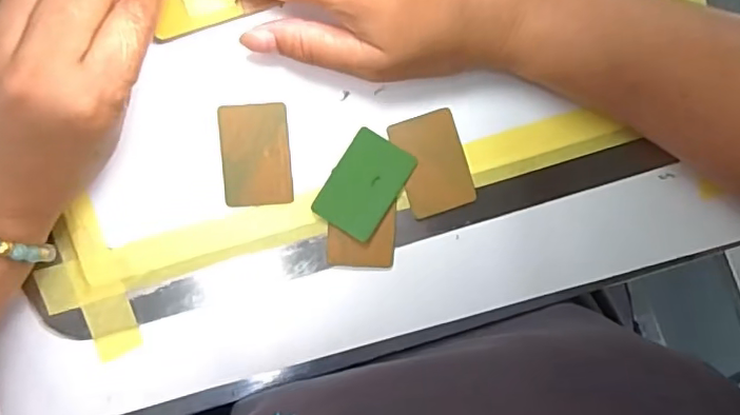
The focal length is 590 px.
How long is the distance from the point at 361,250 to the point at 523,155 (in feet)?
0.329

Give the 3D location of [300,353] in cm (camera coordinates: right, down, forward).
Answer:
(-3.7, 7.8, 31.3)

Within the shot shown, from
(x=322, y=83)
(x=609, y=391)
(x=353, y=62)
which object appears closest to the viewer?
(x=609, y=391)

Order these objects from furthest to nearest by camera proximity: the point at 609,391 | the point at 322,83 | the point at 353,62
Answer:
the point at 322,83 → the point at 353,62 → the point at 609,391

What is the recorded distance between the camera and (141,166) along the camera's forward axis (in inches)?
11.86

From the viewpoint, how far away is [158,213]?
304 millimetres

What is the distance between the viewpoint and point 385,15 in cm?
25.6

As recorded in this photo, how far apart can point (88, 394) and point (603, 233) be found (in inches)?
11.49

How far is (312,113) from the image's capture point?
0.302 meters

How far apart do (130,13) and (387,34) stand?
0.352 ft

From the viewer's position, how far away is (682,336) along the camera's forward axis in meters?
1.338

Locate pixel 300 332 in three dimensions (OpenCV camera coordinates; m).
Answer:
(-0.037, 0.066, 0.313)

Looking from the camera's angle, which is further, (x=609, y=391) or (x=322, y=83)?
(x=322, y=83)

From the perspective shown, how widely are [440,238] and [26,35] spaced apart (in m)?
0.208

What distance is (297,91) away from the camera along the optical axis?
0.301m

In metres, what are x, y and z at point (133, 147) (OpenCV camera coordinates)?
(-0.121, -0.030, 0.300)

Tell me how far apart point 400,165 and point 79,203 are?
0.165 metres

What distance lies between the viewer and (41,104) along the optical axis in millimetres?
215

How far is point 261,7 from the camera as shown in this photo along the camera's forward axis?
0.294 meters

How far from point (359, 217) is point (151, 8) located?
138 millimetres

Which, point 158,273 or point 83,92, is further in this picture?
point 158,273

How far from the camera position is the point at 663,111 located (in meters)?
0.273

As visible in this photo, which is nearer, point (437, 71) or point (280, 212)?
point (437, 71)
